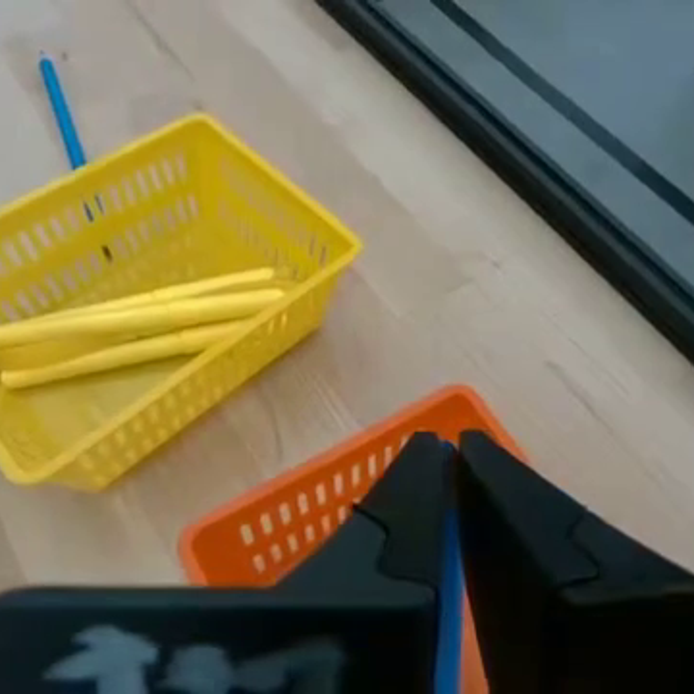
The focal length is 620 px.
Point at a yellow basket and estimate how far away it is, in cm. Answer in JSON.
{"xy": [176, 213], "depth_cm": 30.5}
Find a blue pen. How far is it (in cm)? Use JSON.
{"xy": [72, 145], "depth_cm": 34.5}
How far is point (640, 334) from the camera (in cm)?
32.1
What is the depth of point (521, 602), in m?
0.07
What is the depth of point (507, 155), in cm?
36.2
